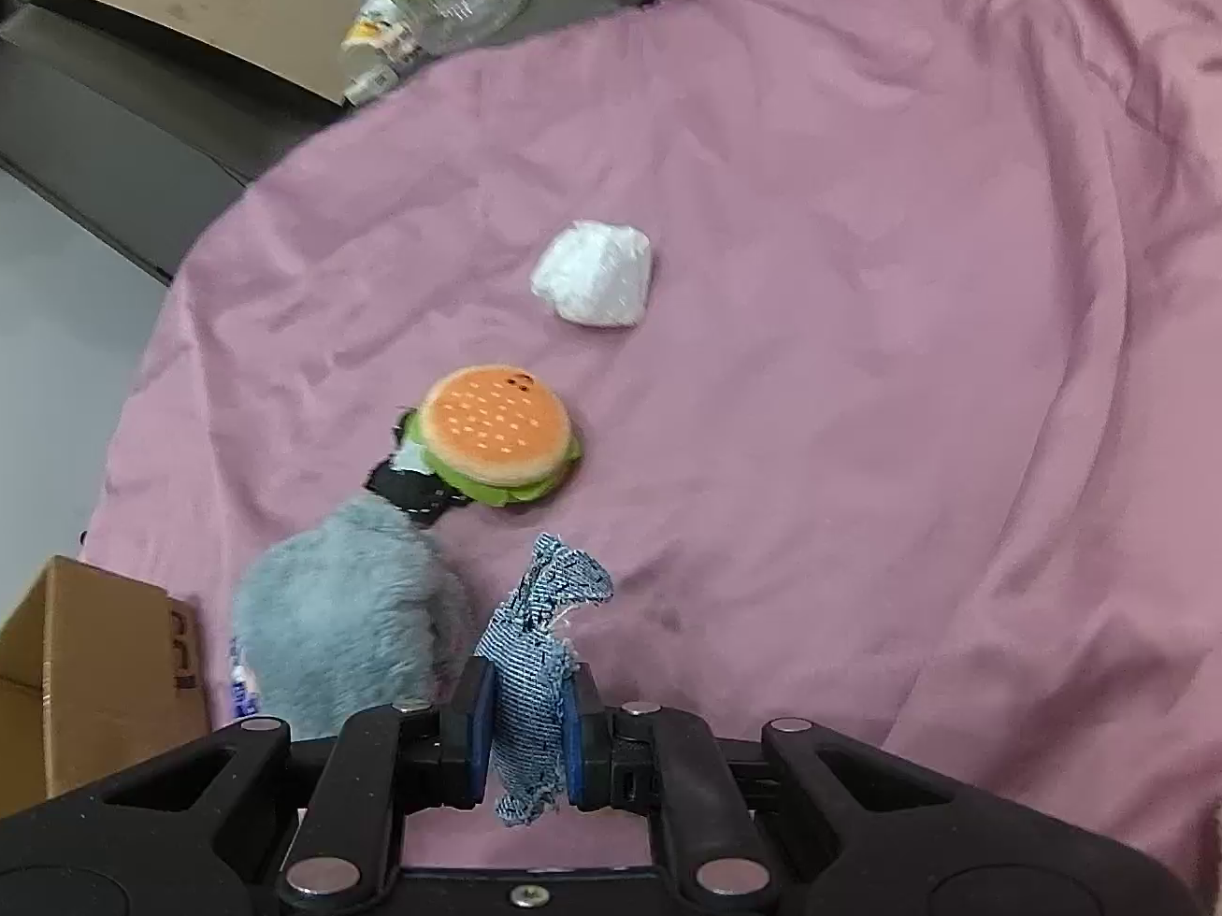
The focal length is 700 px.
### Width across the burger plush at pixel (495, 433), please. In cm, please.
Approximately 6 centimeters.

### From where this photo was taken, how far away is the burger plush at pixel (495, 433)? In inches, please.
That's 10 inches.

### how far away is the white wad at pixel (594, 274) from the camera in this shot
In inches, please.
That's 10 inches.

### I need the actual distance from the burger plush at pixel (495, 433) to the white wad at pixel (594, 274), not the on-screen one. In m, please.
0.07 meters or so.

